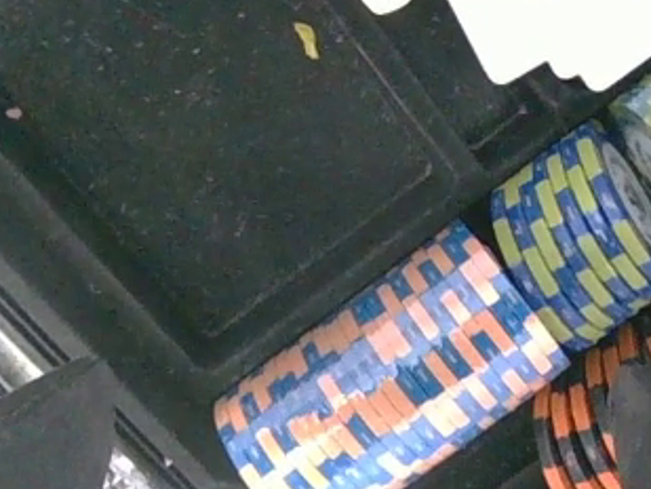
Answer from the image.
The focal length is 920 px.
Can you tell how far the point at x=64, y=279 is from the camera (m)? 0.185
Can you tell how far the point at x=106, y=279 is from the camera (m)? 0.191
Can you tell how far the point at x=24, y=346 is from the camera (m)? 0.179
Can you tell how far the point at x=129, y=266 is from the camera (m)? 0.201
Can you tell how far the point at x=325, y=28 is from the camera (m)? 0.199
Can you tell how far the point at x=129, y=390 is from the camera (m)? 0.181
